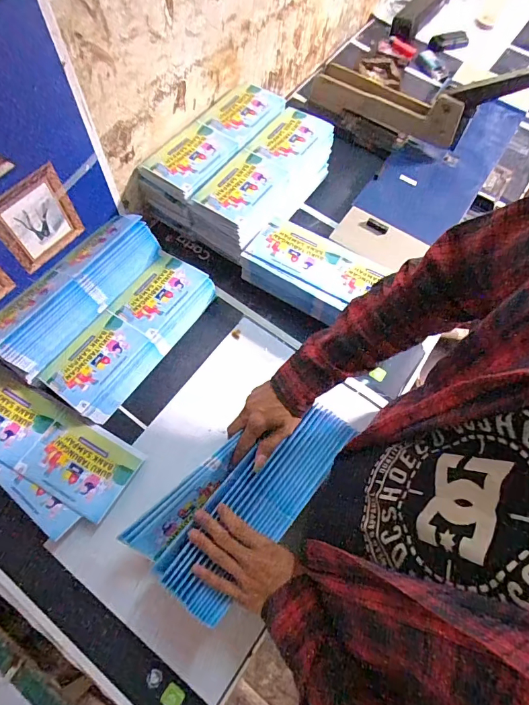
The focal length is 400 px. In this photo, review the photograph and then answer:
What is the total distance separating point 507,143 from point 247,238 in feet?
2.504

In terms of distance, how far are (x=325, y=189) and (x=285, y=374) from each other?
1.822 ft

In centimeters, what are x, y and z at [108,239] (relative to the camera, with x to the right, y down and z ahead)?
(-26.5, -19.1, 66.6)

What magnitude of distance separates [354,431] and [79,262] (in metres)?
0.515

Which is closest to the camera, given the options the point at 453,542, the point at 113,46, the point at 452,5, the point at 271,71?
the point at 453,542

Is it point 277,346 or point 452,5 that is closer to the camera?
point 277,346

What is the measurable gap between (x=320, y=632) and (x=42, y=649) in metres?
0.387

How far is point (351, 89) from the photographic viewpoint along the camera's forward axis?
0.906 m

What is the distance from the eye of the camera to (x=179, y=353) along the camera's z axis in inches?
28.40

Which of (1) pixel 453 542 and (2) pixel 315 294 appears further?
(2) pixel 315 294

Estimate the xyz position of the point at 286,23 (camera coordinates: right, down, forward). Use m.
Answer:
(0.046, -0.717, 0.854)

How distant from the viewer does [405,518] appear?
310 millimetres

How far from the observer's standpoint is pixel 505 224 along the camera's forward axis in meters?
0.362

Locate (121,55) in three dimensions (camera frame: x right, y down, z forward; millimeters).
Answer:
(-209, -432, 568)

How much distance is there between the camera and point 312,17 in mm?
928

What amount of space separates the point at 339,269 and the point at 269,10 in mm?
548

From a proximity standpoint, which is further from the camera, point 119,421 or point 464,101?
point 464,101

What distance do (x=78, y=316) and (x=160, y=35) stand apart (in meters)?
0.458

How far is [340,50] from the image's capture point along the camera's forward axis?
1099 mm

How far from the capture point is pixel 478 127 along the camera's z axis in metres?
0.945

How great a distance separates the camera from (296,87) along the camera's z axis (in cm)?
100.7

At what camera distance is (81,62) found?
1.731 feet

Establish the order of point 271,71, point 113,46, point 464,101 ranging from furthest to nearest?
1. point 271,71
2. point 464,101
3. point 113,46
